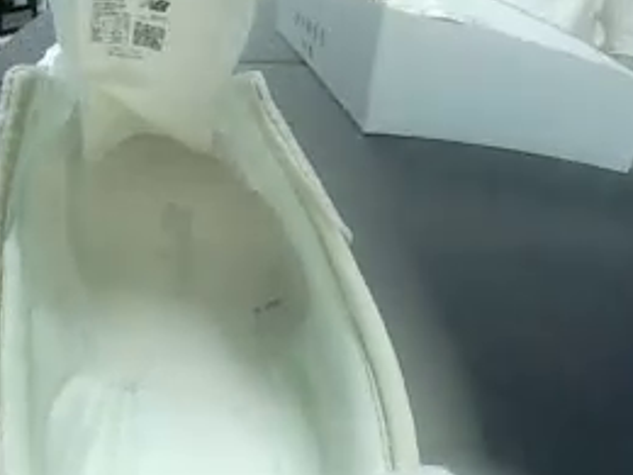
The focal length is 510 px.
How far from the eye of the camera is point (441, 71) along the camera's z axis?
36.6cm

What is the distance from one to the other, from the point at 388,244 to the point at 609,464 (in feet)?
0.497

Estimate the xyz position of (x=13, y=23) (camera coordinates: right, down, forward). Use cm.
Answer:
(-176.1, -147.4, 263.6)

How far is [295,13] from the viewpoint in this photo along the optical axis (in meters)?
0.568

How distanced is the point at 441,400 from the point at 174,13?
0.162 metres

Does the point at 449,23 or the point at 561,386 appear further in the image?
the point at 449,23

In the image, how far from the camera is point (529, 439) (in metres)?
0.178

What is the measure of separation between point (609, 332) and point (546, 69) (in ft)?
0.750

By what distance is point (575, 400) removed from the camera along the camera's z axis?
19.8 cm

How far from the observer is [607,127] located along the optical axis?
419mm

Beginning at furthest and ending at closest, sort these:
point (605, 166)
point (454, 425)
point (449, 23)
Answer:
point (605, 166), point (449, 23), point (454, 425)

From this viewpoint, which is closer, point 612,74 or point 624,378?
point 624,378

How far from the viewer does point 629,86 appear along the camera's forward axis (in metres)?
0.396

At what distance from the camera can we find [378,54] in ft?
1.160

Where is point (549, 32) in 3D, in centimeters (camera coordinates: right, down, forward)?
(27.6, -25.4, 53.2)

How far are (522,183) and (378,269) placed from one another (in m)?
0.181

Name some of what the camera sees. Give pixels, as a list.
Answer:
- white shoe (203, 390)

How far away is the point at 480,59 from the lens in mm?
363
